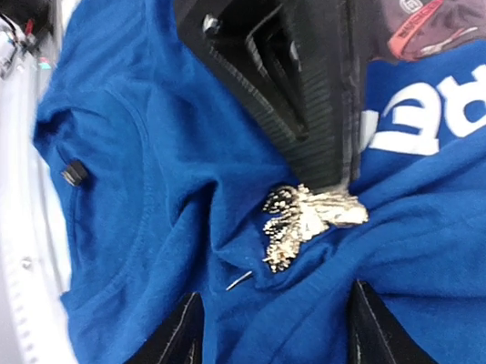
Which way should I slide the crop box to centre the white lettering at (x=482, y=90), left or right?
right
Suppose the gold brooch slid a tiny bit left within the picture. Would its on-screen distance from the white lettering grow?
yes
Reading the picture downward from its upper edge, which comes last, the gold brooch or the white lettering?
the gold brooch
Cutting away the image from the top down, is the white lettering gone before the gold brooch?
yes
